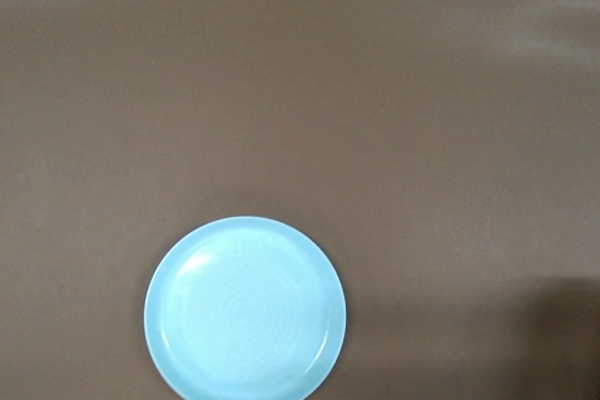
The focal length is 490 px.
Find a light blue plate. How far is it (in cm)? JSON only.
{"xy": [246, 315], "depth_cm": 46.1}
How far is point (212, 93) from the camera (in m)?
0.467
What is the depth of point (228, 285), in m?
0.459
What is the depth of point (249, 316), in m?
0.461
